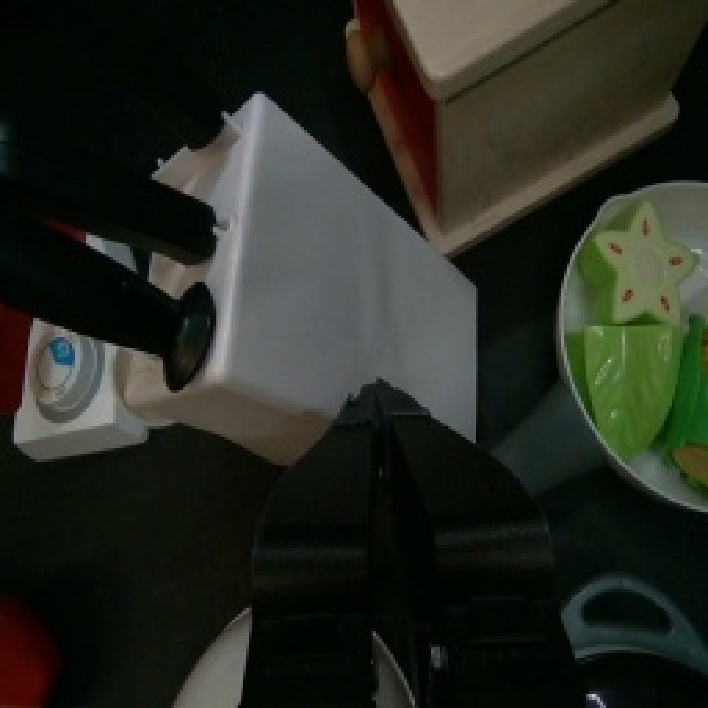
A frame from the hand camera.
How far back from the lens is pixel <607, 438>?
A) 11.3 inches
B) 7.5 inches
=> B)
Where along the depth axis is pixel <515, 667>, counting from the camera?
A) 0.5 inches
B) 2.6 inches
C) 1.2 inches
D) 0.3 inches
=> B)
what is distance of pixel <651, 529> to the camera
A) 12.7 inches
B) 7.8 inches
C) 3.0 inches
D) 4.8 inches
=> B)
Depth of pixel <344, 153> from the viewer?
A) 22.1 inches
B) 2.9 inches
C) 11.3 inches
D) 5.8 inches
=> C)
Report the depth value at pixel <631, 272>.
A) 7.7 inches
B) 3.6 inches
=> A)
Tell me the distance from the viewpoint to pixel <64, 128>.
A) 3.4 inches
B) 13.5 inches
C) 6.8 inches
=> B)
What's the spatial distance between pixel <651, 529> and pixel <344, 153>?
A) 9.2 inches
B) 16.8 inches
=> A)
